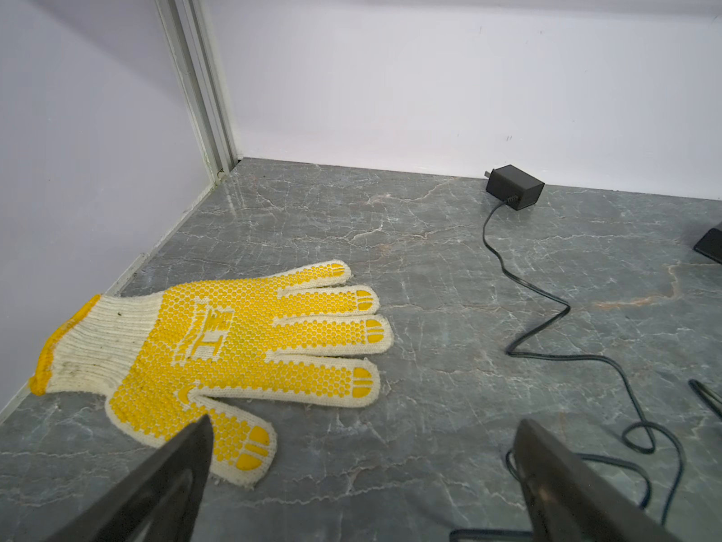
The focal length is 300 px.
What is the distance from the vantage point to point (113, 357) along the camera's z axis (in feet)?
0.676

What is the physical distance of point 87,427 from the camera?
185 mm

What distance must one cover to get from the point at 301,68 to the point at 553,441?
1.378 feet

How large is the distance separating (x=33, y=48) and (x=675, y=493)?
504mm

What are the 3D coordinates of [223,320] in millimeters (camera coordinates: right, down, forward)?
(-106, 35, 231)

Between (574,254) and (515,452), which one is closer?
(515,452)

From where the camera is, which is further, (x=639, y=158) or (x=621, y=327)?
(x=639, y=158)

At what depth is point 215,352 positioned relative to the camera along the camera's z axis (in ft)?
0.703

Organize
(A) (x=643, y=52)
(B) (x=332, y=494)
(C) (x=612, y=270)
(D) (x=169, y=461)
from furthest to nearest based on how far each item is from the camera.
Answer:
(A) (x=643, y=52)
(C) (x=612, y=270)
(B) (x=332, y=494)
(D) (x=169, y=461)

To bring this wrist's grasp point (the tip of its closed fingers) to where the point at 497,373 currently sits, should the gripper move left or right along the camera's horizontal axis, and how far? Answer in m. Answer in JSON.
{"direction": "right", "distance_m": 0.098}

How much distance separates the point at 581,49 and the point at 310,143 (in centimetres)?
33.0

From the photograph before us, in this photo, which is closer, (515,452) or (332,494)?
(515,452)

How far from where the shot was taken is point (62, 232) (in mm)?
260

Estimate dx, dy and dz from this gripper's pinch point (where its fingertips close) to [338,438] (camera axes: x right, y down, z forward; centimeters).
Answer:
(-1.1, 4.5, 9.0)

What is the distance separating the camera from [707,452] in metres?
0.185

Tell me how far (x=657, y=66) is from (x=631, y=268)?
0.219m

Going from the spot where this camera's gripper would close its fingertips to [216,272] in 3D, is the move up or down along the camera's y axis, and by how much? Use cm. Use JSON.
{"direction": "up", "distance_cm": 4.9}

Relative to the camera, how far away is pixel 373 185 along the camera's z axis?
1.270 feet

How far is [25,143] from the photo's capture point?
0.226m

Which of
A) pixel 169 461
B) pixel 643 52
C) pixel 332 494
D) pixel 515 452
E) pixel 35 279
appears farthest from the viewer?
pixel 643 52

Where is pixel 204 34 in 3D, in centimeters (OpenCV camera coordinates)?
(-18.8, -26.4, 35.6)

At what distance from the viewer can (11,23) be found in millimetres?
210

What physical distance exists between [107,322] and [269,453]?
15.5 cm

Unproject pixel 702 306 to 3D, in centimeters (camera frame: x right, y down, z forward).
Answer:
(28.6, 2.8, 26.2)

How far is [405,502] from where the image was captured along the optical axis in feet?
0.539

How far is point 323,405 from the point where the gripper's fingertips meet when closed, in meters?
0.107

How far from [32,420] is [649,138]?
630 millimetres
